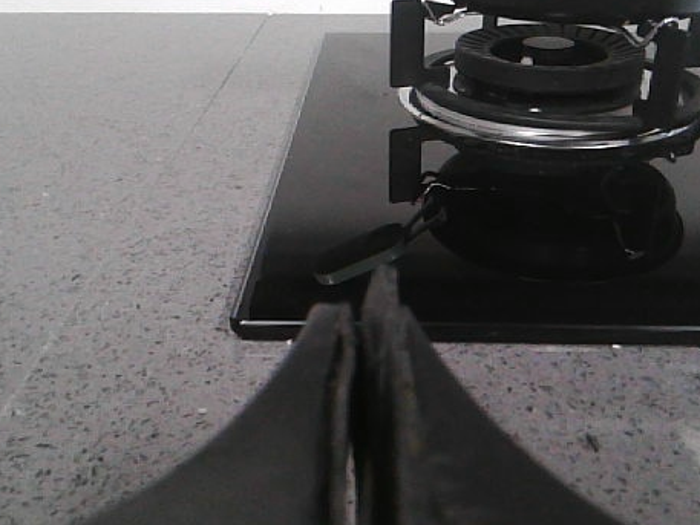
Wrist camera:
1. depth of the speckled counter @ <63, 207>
34.4 centimetres
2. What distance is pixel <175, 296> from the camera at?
27.8 centimetres
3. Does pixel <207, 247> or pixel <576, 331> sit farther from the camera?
Pixel <207, 247>
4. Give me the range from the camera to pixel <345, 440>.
9.4 centimetres
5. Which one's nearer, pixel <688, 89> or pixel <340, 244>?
Pixel <340, 244>
